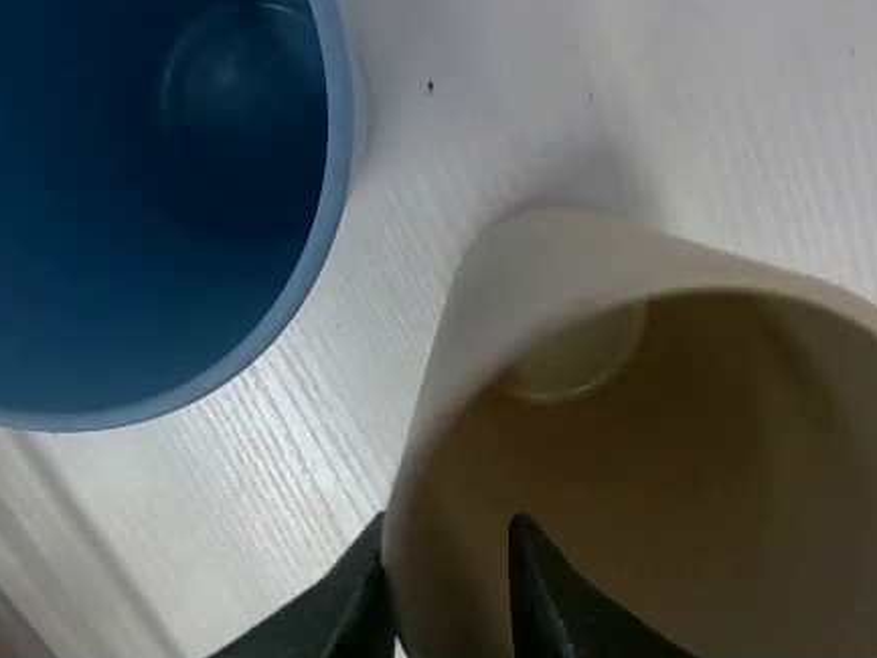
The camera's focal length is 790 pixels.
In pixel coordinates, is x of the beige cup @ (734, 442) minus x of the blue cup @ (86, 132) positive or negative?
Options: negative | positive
positive
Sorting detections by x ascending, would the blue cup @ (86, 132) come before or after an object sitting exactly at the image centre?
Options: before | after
before
